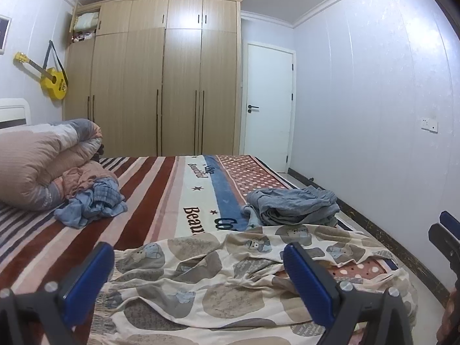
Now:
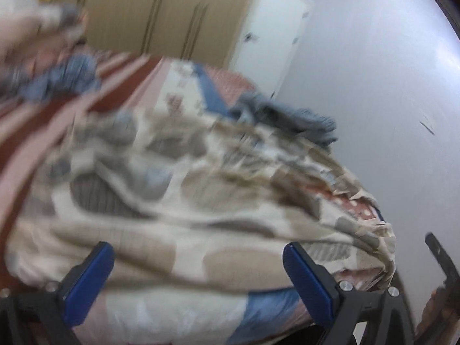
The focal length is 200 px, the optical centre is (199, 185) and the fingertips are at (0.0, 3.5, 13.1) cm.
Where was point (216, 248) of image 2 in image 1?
[229, 342]
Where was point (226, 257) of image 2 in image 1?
out of view
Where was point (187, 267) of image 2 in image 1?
out of view
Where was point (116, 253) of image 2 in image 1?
out of view
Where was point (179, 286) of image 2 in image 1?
out of view
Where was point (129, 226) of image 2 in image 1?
[168, 335]
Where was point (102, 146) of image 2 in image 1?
[141, 280]
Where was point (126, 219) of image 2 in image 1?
[166, 330]
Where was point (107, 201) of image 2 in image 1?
[151, 318]
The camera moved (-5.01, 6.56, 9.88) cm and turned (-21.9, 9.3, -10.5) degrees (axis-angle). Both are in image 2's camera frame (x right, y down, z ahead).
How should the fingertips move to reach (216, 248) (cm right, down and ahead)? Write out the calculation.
Same point in image 1: (229, 342)
Lens distortion: significant, but it mostly cancels in the depth
With the camera's turn undone = (229, 342) rotated by (21.9, -9.3, 10.5) degrees = (176, 243)
Disparity in x = 176 − 216 = -40 px
Pixels from centre = 176 − 199 = -23 px
Depth = (focal length × move right − pixels from centre × move ahead) / disparity = (200 × (-5.01) − (-23) × 9.88) / (-40) = (-1002 − (-227.24)) / (-40) = -774.76 / (-40) = 19.4 cm
Right of the camera ≈ 1.7 cm
Down from the camera ≈ 6.3 cm
Offset = (right, down, depth) − fingertips = (1.7, 6.3, 19.4) − (0.0, 3.5, 13.1) = (1.7, 2.8, 6.3) cm
Would closing now pinch that exact spot? no
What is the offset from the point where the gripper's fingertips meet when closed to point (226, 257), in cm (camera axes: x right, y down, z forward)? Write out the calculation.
Same point in image 1: out of view, so can't triangulate
Depth by eye ≈ 18.7 cm
Right of the camera ≈ 2.7 cm
Down from the camera ≈ 7.1 cm
Offset = (right, down, depth) − fingertips = (2.7, 7.1, 18.7) − (0.0, 3.5, 13.1) = (2.7, 3.6, 5.6) cm
Would closing now pinch that exact spot? no
